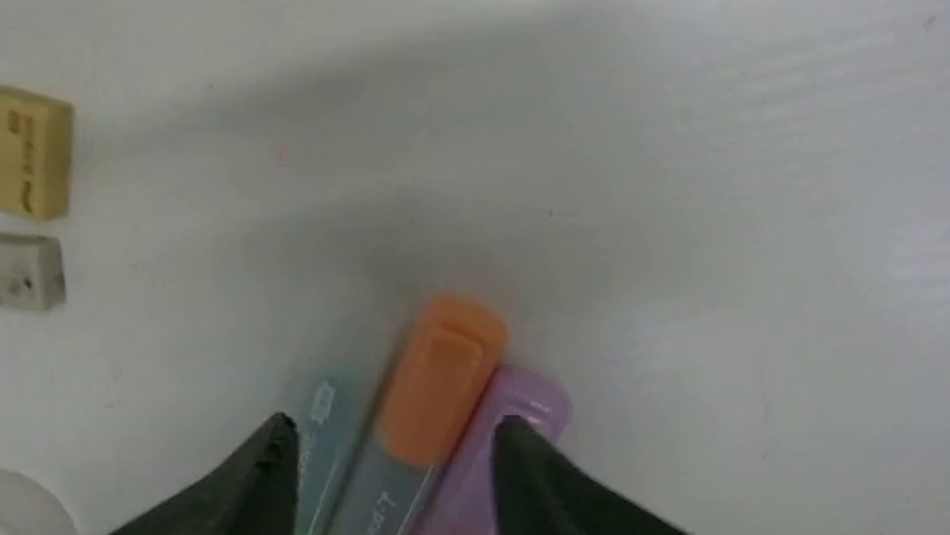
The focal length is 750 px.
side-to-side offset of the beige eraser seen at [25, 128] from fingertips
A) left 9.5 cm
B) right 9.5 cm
A)
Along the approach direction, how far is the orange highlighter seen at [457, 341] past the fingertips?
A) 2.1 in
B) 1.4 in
B)
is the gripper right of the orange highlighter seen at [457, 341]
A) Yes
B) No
B)
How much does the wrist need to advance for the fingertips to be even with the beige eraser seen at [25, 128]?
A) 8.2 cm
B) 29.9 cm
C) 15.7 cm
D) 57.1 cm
A)
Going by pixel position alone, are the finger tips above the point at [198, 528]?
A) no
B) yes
B)
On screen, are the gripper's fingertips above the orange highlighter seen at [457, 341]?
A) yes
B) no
B)
